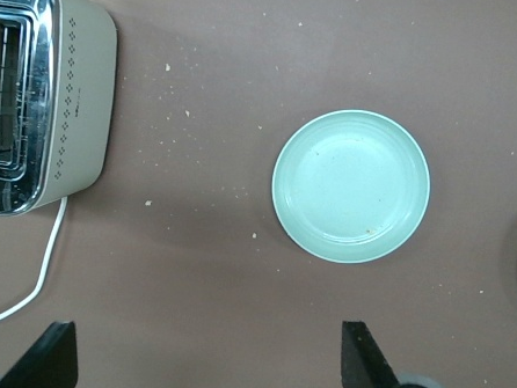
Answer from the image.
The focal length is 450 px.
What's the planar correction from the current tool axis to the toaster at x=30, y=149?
192mm to the left, then 49mm up
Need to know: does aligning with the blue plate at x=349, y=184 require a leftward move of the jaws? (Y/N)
N
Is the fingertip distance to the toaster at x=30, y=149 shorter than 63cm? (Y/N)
Y
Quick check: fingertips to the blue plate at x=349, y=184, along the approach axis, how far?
423mm
